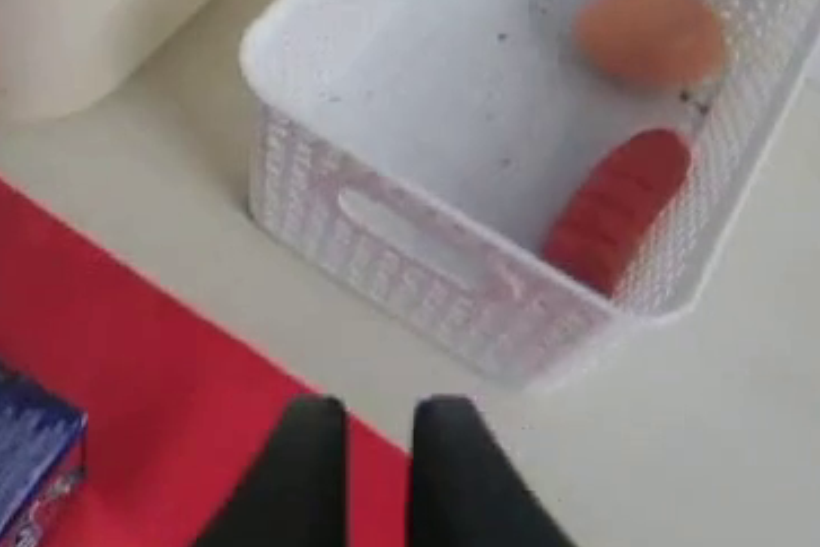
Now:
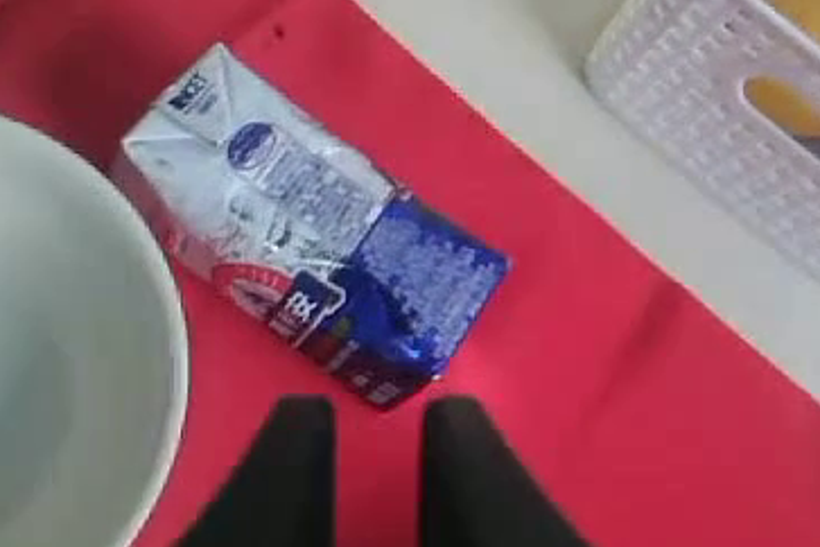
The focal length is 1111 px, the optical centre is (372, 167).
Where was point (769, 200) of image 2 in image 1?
[422, 307]
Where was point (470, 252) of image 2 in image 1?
[36, 413]
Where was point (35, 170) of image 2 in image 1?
out of view
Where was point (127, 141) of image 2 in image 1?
out of view
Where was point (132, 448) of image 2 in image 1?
out of view
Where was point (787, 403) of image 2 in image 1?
hidden
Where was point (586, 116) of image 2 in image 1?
[248, 252]
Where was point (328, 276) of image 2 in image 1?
out of view
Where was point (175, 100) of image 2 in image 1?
out of view
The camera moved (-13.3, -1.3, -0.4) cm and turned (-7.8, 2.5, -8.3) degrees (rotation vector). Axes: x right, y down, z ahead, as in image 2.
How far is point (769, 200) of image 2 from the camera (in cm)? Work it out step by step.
Same point in image 1: (422, 307)
Lens distortion: small
Corrected for the turn = (422, 307) rotated by (7.8, -2.5, 8.3) degrees = (364, 158)
Parallax in x = 364 - 769 = -405 px
Pixels from centre = 364 - 372 = -8 px
Depth = (focal length · move right - pixels from centre · move ahead) / parallax = (1111 · (-13.3) - (-8) · (-0.4)) / (-405) = (-14776.3 - 3.2) / (-405) = -14779.5 / (-405) = 36.5 cm
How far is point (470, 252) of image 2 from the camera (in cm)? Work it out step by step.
Same point in image 1: (36, 413)
Lens distortion: small
Corrected for the turn = (36, 413) rotated by (7.8, -2.5, 8.3) degrees = (-32, 207)
Parallax in x = -32 - 470 = -502 px
Pixels from centre = -32 - 372 = -404 px
Depth = (focal length · move right - pixels from centre · move ahead) / parallax = (1111 · (-13.3) - (-404) · (-0.4)) / (-502) = (-14776.3 - 161.6) / (-502) = -14937.9 / (-502) = 29.8 cm
